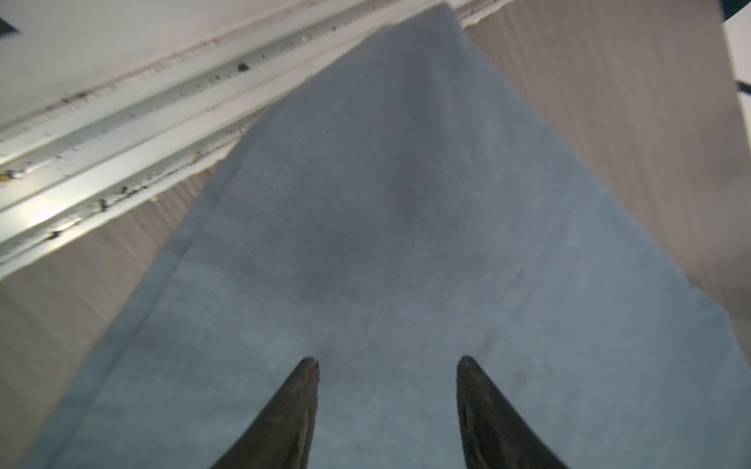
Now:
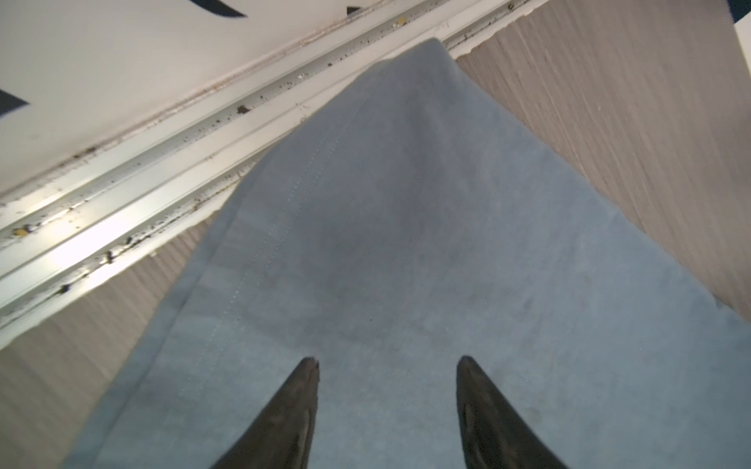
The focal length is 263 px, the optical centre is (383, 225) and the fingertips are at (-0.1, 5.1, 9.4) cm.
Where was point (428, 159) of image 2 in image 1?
[433, 125]
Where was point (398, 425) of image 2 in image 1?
[394, 382]
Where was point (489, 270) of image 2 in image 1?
[486, 239]
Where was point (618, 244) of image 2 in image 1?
[605, 223]
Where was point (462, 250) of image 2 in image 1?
[462, 218]
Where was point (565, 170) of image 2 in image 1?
[562, 147]
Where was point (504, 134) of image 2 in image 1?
[507, 107]
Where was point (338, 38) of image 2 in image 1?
[344, 2]
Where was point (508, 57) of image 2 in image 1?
[514, 32]
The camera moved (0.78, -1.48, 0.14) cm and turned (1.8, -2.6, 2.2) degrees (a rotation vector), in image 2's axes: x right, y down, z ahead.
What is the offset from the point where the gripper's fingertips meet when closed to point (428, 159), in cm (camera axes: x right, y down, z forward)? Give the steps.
In image 1: (433, 125)
Lens distortion: small, but non-square pixels can throw off triangulation
Depth ≈ 14.7 cm
Right of the camera ≈ 2.5 cm
Down from the camera ≈ -3.4 cm
Offset = (right, down, depth) − fingertips = (2.5, -3.4, 14.7) − (-0.1, 5.1, 9.4) = (2.6, -8.5, 5.3) cm
Between the fingers? no
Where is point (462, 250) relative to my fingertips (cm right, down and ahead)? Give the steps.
In image 1: (462, 218)
Lens distortion: small
With the camera's turn undone = (462, 218) rotated by (-1.8, 2.6, -2.2) degrees = (475, 223)
Shift in y = 223 − 250 = -27 px
Pixels from centre = 223 − 225 = -2 px
Depth = (focal length × move down − pixels from centre × move ahead) / shift = (263 × (-1.48) − (-2) × 0.14) / (-27) = (-389.24 − (-0.28)) / (-27) = -388.96 / (-27) = 14.4 cm
Right of the camera = (x − centre x) × depth / focal length = (462 − 383) × 14.4 / 263 = 4.3 cm
Down from the camera = (y − centre y) × depth / focal length = (250 − 225) × 14.4 / 263 = 1.4 cm
Offset = (right, down, depth) − fingertips = (4.3, 1.4, 14.4) − (-0.1, 5.1, 9.4) = (4.4, -3.7, 5.0) cm
Between the fingers? no
